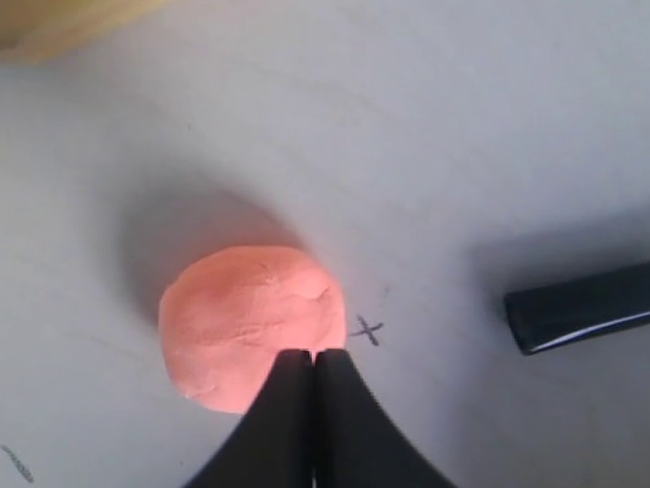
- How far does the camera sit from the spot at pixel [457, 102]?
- 0.152 m
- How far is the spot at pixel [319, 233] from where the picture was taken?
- 0.161 m
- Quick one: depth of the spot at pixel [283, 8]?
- 0.144 m
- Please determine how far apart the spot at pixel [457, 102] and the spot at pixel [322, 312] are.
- 0.061 m
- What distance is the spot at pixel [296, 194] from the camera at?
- 0.157 m
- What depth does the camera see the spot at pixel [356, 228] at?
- 0.161 m
